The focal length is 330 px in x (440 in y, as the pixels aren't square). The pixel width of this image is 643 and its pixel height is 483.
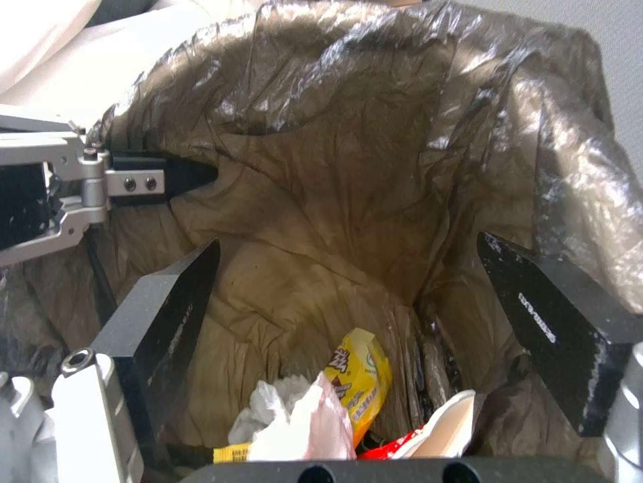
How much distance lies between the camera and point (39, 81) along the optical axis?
0.54 m

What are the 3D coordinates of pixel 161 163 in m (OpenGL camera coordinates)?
(-0.086, 0.032, -0.174)

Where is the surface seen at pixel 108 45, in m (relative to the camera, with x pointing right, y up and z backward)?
(-0.399, 0.274, -0.598)

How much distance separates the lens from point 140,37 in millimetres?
632

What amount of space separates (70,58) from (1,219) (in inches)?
23.30

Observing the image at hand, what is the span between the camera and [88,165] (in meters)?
0.15

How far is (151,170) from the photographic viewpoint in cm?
17.1

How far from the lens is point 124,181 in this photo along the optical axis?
0.535 ft

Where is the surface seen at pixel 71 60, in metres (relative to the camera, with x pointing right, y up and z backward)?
(-0.446, 0.241, -0.570)

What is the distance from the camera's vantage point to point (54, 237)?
0.14 metres

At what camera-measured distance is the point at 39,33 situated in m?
0.51

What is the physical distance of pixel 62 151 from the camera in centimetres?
13.8

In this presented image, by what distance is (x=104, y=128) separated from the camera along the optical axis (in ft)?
0.52
